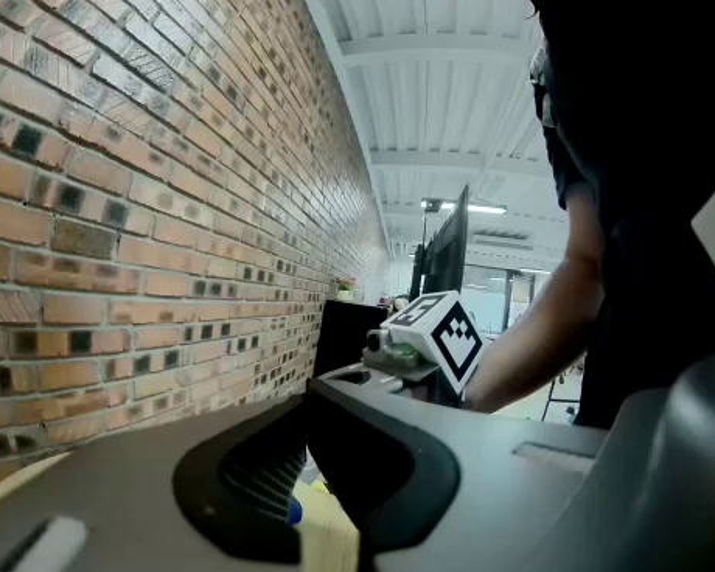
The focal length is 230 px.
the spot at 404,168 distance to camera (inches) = 121.1
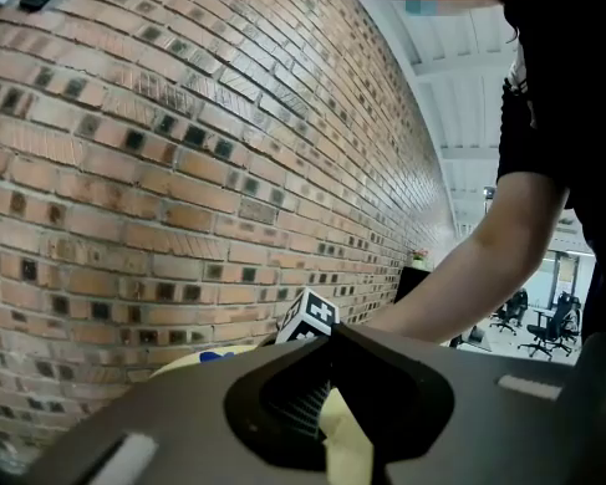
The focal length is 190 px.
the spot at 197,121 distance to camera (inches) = 14.7
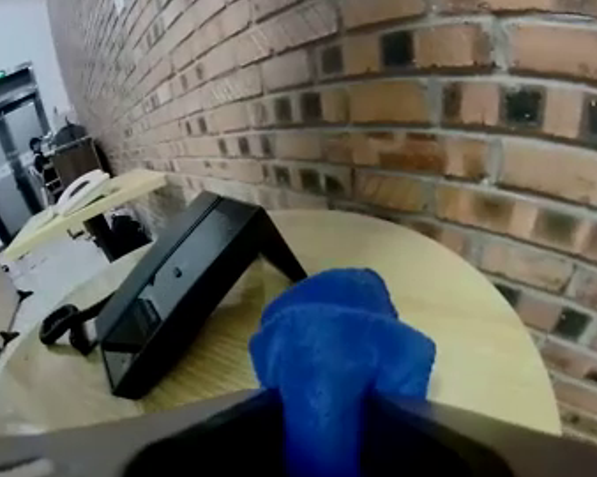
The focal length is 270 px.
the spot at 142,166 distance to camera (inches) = 52.8
